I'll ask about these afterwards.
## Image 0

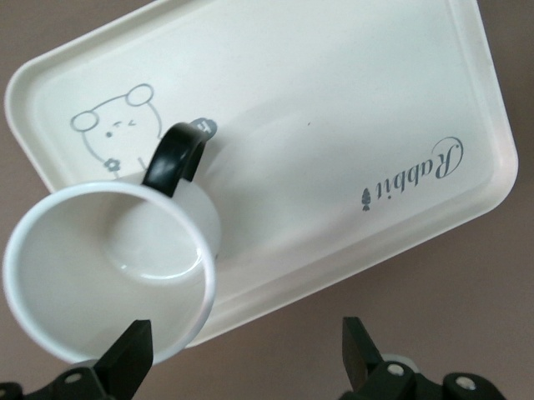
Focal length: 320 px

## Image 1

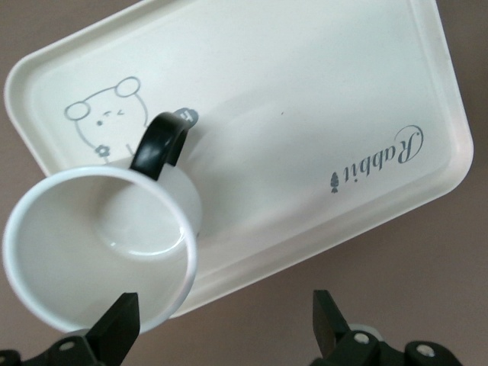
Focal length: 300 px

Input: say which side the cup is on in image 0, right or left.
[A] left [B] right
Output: A
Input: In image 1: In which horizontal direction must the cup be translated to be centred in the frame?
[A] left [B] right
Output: B
